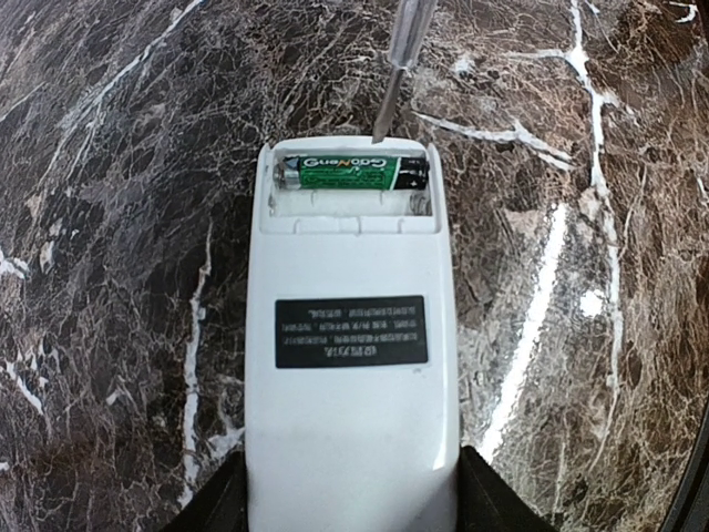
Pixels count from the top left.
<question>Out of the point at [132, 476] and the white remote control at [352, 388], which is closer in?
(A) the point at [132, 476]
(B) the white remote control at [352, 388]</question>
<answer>(B)</answer>
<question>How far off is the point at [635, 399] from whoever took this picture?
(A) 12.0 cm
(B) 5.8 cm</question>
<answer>(A)</answer>
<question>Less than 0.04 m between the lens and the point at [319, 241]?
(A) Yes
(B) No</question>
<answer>(B)</answer>
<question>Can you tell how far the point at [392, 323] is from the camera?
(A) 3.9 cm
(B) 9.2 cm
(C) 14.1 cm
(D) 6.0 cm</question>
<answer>(B)</answer>
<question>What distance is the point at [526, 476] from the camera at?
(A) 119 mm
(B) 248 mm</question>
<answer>(A)</answer>
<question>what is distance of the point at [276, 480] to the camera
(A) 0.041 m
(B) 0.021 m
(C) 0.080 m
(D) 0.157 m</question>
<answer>(C)</answer>
